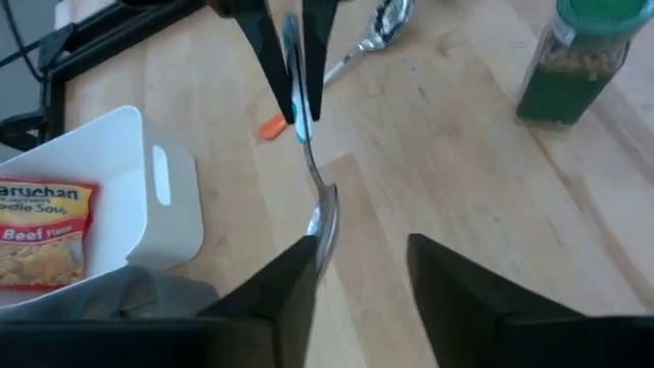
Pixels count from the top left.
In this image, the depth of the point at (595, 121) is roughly 0.254 meters.
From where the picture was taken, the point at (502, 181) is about 0.260 meters away.
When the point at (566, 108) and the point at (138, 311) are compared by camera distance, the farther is the point at (138, 311).
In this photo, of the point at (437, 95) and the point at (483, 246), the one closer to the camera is the point at (483, 246).
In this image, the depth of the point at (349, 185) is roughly 0.296 meters.
